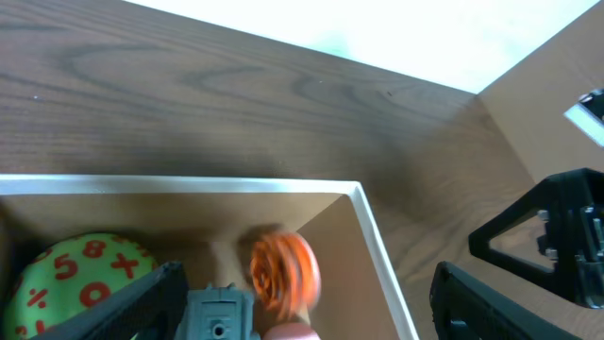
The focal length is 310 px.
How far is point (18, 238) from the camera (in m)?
0.149
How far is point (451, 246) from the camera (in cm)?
39.1
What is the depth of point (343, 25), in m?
0.444
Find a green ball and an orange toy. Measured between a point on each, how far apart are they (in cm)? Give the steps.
Green ball: at (92, 263), depth ≈ 14.0 cm
Orange toy: at (286, 277), depth ≈ 20.1 cm
Offset in the image plane ≈ 9.0 cm
Depth offset = 20.1 − 14.0 = 6.1 cm
Total distance = √(offset in the image plane² + depth offset²) = √(9.0² + 6.1²) = 10.9 cm
